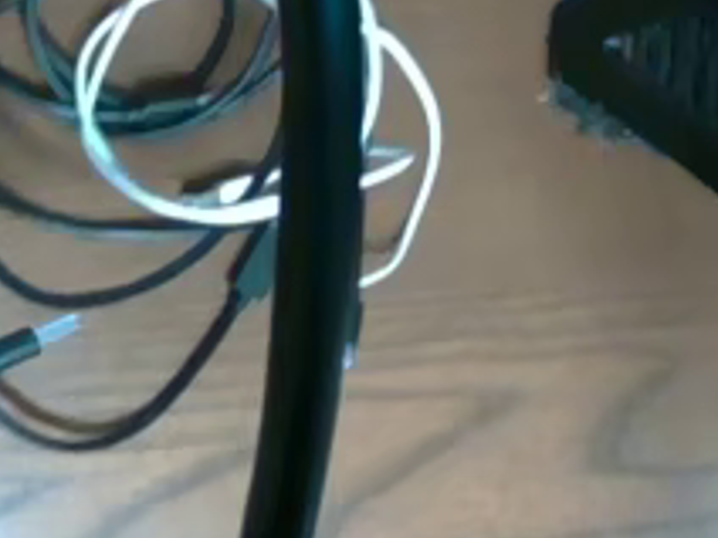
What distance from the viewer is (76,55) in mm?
379

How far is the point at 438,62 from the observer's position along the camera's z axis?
1.472ft

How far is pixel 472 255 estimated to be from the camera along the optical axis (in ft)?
1.501

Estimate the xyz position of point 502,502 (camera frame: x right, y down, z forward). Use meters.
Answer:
(0.058, 0.097, 0.467)

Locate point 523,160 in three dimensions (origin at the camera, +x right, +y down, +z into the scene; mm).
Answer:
(67, -45, 468)

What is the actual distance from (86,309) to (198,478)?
76 mm

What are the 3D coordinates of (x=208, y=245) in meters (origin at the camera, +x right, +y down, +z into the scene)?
(-0.057, -0.009, 0.403)

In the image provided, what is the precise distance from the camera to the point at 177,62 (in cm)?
39.6

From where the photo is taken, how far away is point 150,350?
39.4 cm

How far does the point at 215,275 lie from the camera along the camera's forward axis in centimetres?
40.5

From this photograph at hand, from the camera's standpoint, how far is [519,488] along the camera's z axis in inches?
18.55

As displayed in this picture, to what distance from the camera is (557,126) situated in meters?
0.476

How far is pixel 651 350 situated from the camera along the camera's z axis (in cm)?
50.2

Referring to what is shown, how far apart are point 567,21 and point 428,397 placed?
266 mm

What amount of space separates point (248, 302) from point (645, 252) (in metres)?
0.189

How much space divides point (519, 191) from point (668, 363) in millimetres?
110
